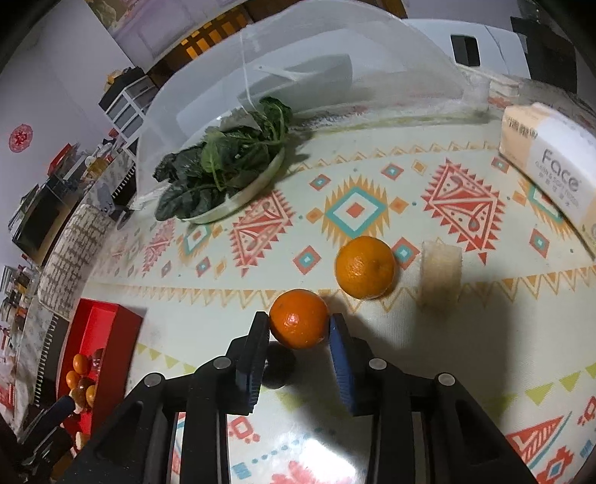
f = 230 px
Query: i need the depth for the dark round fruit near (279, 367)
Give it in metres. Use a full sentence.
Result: Relative to the camera, the dark round fruit near (279, 367) sits at a depth of 0.112 metres.
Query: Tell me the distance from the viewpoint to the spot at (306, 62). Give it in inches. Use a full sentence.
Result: The range from the camera to the spot at (306, 62) is 12.3 inches.
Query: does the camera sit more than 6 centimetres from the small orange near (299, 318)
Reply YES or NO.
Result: YES.
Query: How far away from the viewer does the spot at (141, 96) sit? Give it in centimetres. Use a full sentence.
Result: The spot at (141, 96) sits 98.4 centimetres from the camera.
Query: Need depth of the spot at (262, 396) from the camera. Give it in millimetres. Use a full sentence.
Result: From the viewpoint of this photo, the spot at (262, 396) is 123 millimetres away.
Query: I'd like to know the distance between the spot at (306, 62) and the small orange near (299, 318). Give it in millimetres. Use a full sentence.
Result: Taking depth into account, the spot at (306, 62) and the small orange near (299, 318) are 401 millimetres apart.
